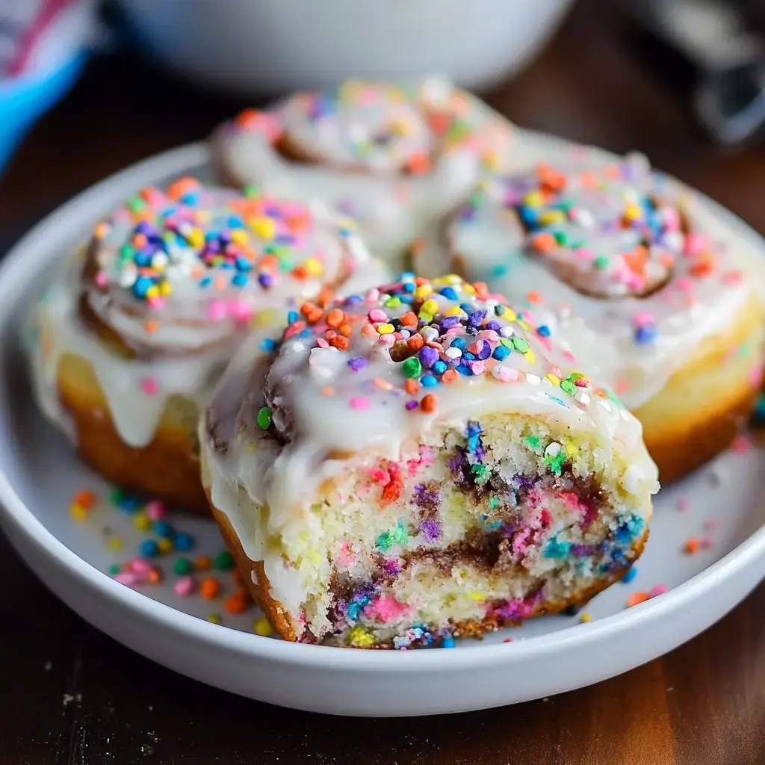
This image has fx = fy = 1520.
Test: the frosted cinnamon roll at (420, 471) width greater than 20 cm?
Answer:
no
